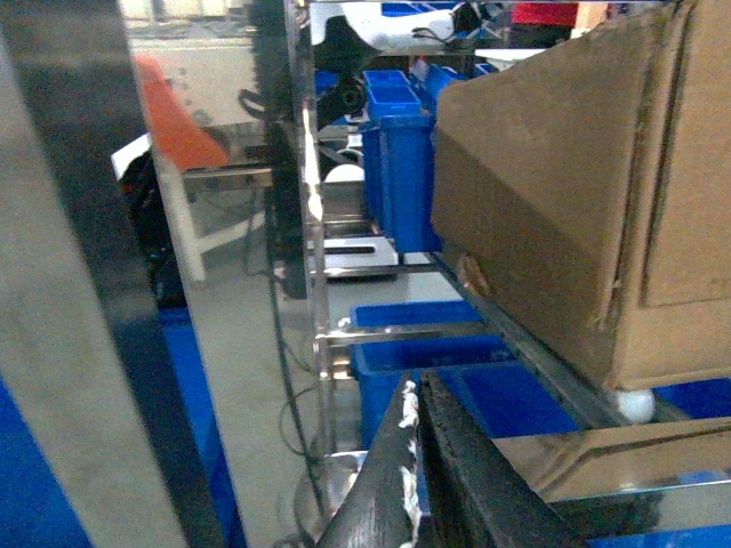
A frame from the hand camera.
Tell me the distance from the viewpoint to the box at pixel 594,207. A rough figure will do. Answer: 25 centimeters.
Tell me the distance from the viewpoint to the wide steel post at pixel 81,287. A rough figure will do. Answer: 13 centimeters.
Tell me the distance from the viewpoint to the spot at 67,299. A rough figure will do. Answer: 14 centimeters.
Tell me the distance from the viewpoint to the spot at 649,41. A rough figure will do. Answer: 21 centimeters.
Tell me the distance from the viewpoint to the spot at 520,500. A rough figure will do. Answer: 7 centimeters.
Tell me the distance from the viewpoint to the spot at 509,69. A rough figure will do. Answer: 35 centimeters.
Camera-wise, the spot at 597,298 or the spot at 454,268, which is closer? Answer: The spot at 597,298.
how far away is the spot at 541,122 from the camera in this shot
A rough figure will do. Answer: 31 centimeters.
